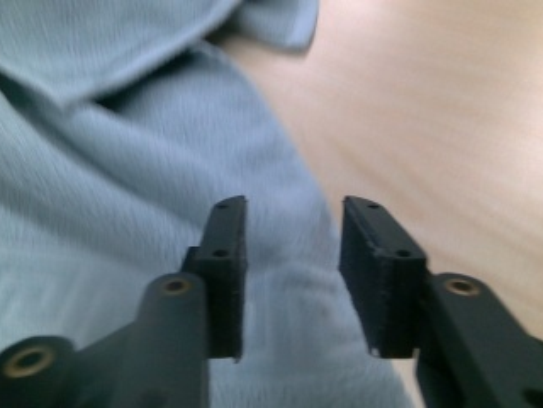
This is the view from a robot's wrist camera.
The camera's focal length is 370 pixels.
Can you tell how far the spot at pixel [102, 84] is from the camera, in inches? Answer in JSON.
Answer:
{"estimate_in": 8.5}
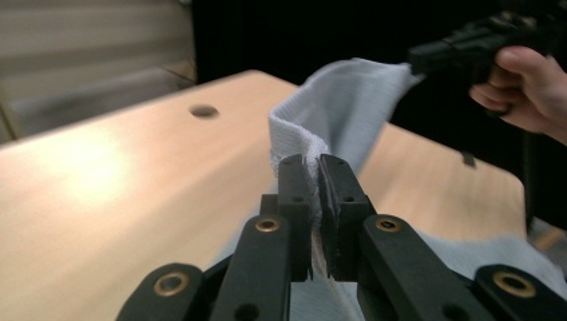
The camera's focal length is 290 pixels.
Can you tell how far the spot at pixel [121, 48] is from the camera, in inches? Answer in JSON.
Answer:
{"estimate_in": 56.9}
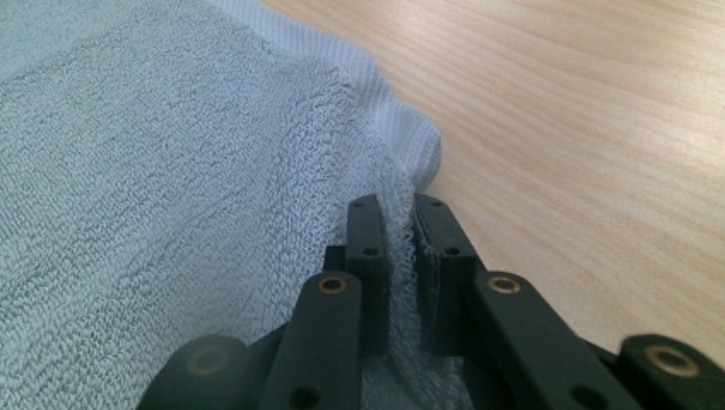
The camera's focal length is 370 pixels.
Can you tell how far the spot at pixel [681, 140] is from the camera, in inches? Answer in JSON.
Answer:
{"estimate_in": 5.2}
